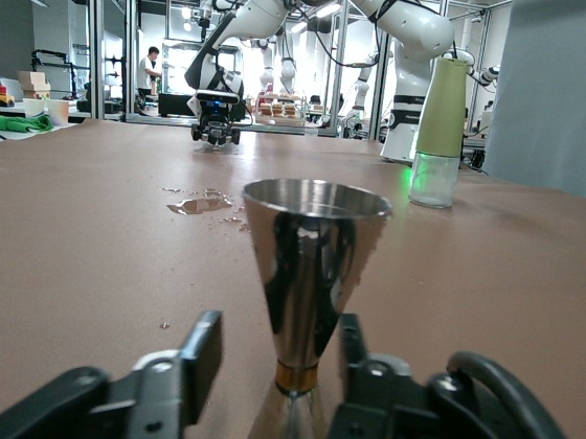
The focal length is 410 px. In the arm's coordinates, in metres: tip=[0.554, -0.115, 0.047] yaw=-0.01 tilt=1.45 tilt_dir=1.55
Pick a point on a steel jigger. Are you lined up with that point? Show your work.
Steel jigger: pixel (314, 240)
Spot straight below the gripper: (276, 386)
Gap right in the picture ≈ 0.009 m
Gap up in the picture ≈ -0.028 m, after correcting for the viewing angle (in raw pixels, the point is above the landing spot)
Picture right, in the arm's axes = (cos(yaw), sin(yaw)) = (cos(-0.01), sin(-0.01)) = (1.000, -0.010)
Picture up, in the arm's axes = (-sin(yaw), cos(yaw)) = (0.010, 1.000)
Move = gap right · picture right + gap up · picture up = 0.009 · (1.000, -0.010) + (-0.028) · (0.010, 1.000) = (0.009, -0.028) m
New position = tip + move = (0.554, -0.115) + (0.009, -0.028) = (0.563, -0.143) m
Length of the move = √(0.009² + (-0.028)²) = 0.029 m
Lined up (within 0.02 m)? 0.029 ≥ 0.02, so no
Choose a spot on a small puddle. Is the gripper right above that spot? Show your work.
Small puddle: pixel (202, 204)
Spot straight below the gripper: (276, 386)
Gap right in the picture ≈ -0.126 m
Gap up in the picture ≈ 0.387 m
Picture right, in the arm's axes = (cos(yaw), sin(yaw)) = (cos(-0.01), sin(-0.01)) = (1.000, -0.010)
Picture up, in the arm's axes = (-sin(yaw), cos(yaw)) = (0.010, 1.000)
Move = gap right · picture right + gap up · picture up = -0.126 · (1.000, -0.010) + 0.387 · (0.010, 1.000) = (-0.122, 0.388) m
New position = tip + move = (0.554, -0.115) + (-0.122, 0.388) = (0.432, 0.273) m
Length of the move = √((-0.122)² + 0.388²) = 0.407 m
Lined up (within 0.02 m)? 0.407 ≥ 0.02, so no
